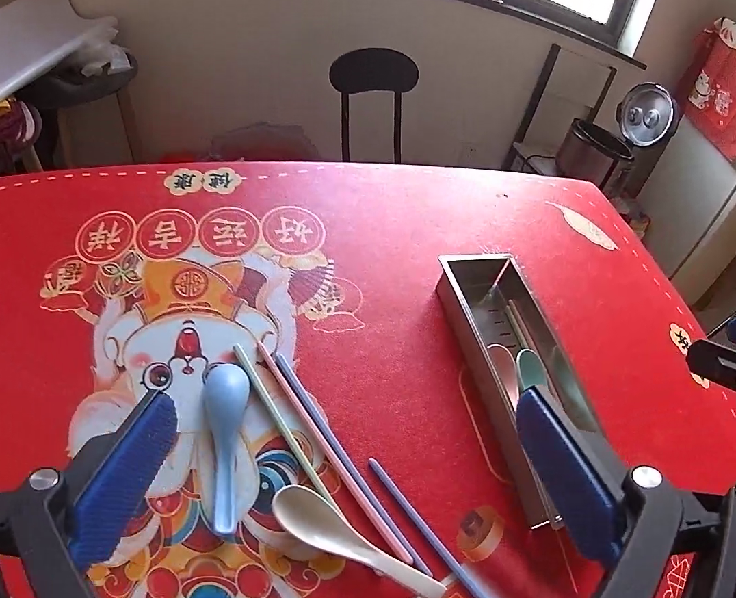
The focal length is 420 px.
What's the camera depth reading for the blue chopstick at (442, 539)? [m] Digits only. 0.288
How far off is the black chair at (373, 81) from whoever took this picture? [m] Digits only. 0.932
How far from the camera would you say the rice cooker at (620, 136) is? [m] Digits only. 1.412
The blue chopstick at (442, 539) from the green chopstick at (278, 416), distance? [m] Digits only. 0.164
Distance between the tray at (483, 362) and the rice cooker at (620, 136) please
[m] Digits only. 1.570
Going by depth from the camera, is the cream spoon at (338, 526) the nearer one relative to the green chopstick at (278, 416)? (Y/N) Y
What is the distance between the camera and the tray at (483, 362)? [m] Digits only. 0.373
